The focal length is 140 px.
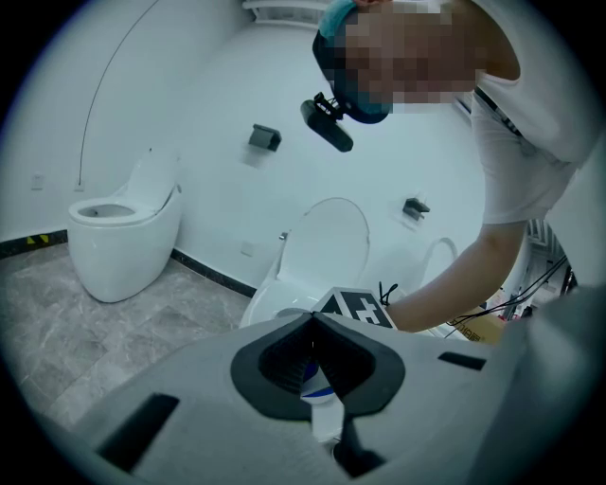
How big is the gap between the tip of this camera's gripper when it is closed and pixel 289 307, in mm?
379

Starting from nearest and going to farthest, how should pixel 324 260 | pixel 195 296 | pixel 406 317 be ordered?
pixel 406 317 < pixel 324 260 < pixel 195 296

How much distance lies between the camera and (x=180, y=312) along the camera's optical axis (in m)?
0.579

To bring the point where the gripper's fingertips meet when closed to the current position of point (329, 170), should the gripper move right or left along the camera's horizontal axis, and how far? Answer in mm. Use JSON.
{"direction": "right", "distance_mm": 136}

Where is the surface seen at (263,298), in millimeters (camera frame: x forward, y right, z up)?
(380, -121, -158)

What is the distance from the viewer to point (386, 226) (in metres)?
0.937

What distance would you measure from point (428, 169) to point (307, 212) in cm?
111.4

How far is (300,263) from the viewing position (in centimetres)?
58.6

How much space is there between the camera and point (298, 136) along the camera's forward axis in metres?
0.819

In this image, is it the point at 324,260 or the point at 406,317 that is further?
the point at 324,260

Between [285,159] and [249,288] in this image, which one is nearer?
[285,159]

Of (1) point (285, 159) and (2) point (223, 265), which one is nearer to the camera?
(1) point (285, 159)

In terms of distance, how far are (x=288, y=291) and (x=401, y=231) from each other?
0.933m

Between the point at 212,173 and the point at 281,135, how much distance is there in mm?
544

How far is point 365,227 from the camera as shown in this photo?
0.612 meters

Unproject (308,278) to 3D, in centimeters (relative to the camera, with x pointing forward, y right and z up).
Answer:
(58.6, 0.6, -15.0)

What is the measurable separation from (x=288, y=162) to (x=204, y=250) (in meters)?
0.859

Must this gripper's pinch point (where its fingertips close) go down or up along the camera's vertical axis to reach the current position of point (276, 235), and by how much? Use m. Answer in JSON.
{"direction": "up", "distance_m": 0.103}

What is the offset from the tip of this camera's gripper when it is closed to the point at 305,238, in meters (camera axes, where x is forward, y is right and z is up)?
(0.480, -0.014, 0.073)

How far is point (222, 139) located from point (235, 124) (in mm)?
144

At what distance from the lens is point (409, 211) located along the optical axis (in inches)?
35.72

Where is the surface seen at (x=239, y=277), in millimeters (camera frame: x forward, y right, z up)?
(962, -487, -246)

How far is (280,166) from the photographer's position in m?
0.849

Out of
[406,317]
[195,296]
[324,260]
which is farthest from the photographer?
[195,296]

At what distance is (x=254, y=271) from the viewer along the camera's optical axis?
95.4 centimetres

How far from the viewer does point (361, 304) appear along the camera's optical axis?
148 millimetres

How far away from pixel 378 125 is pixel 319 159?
545mm
